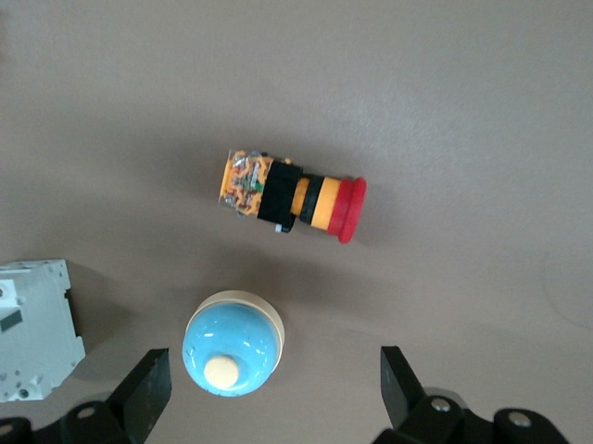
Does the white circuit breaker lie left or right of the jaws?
left
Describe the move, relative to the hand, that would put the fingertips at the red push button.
right: 0.8 cm, then up: 7.0 cm, then forward: 3.6 cm
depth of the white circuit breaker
around 20.6 cm
